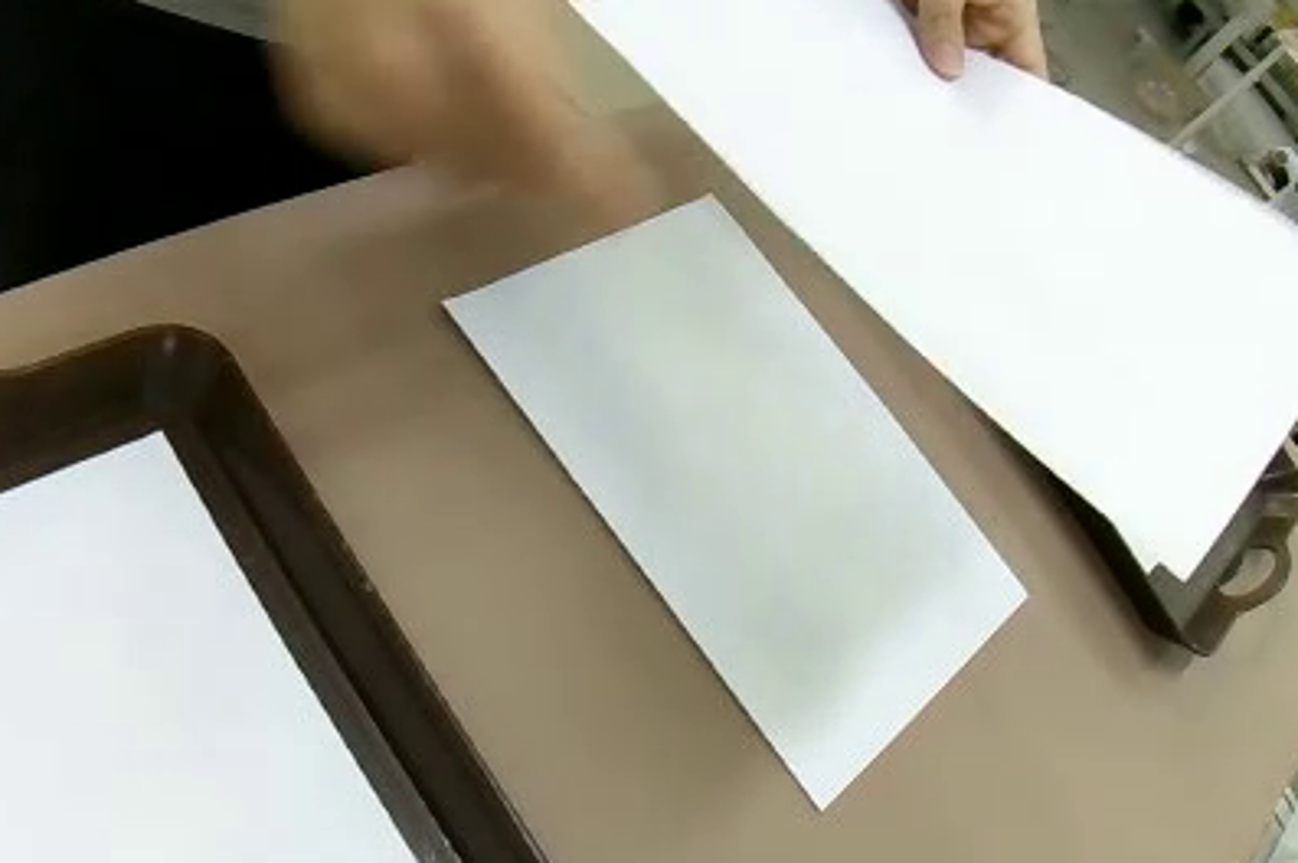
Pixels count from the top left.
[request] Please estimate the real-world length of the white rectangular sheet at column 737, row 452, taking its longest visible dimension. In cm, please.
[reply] 29.1 cm
